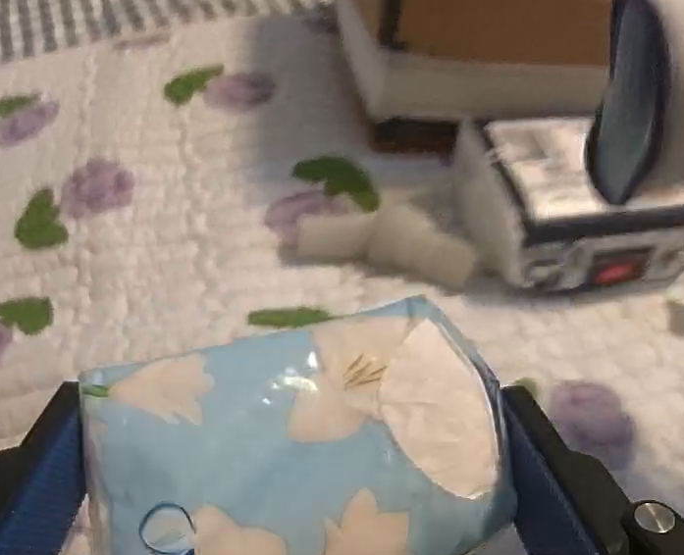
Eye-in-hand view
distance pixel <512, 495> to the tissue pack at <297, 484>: 36mm
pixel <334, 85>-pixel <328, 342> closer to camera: Pixel <328, 342>
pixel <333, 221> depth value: 283mm
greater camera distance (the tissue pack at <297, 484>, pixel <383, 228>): Pixel <383, 228>
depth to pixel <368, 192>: 310mm
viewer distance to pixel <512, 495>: 95mm
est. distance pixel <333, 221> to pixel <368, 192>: 36mm
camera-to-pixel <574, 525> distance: 74mm
